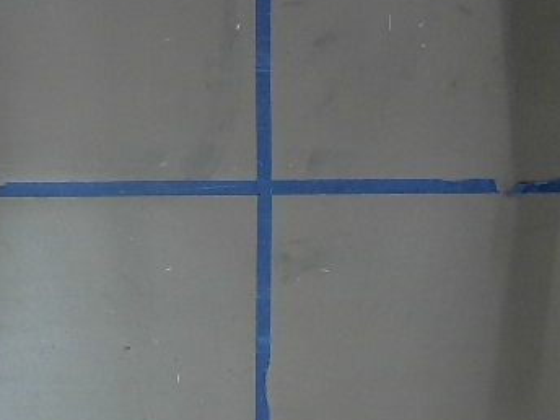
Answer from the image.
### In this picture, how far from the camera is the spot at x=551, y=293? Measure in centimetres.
around 52.6 centimetres

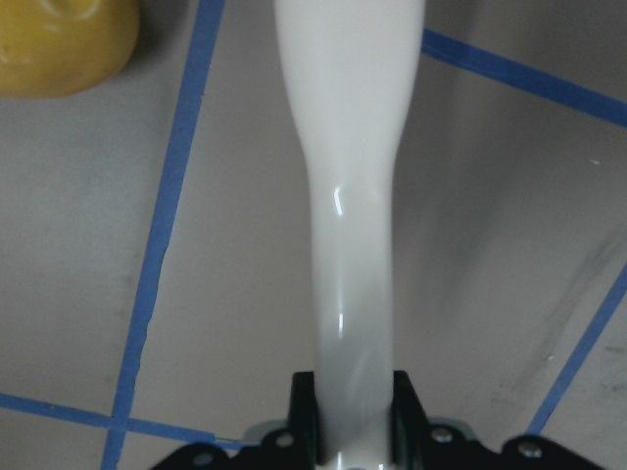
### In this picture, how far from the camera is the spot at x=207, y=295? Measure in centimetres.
around 23.3 centimetres

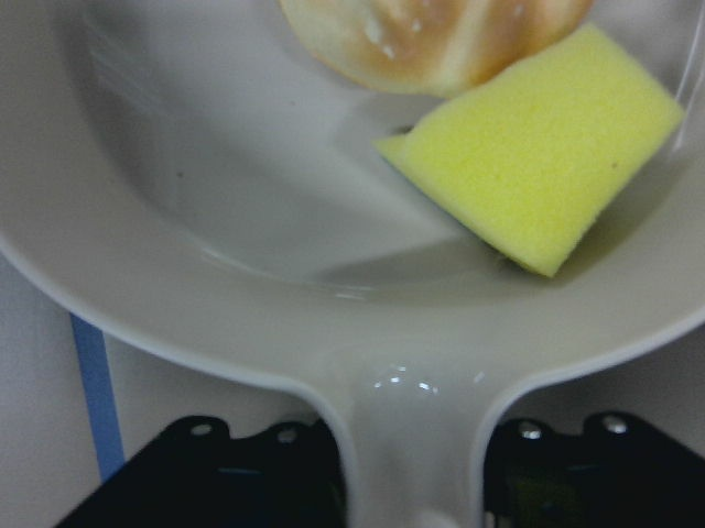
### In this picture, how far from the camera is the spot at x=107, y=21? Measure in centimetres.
around 15.5 centimetres

